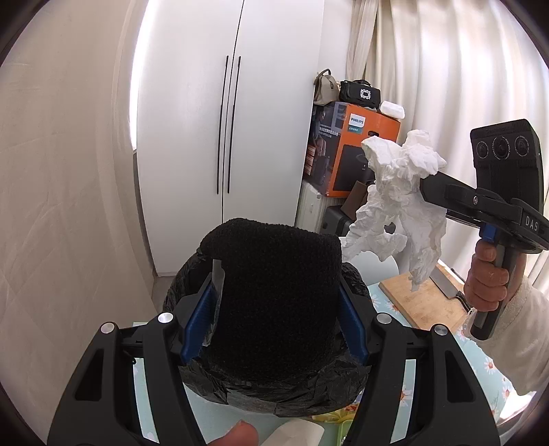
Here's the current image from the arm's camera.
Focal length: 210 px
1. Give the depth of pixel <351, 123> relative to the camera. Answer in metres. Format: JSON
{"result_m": 0.926}
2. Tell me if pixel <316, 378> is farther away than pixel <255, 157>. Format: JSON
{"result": false}
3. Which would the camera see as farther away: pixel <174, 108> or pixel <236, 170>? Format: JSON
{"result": "pixel <236, 170>"}
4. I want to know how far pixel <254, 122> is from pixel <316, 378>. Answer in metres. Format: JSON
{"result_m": 1.149}
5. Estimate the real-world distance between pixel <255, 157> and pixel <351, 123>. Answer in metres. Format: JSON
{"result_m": 0.560}
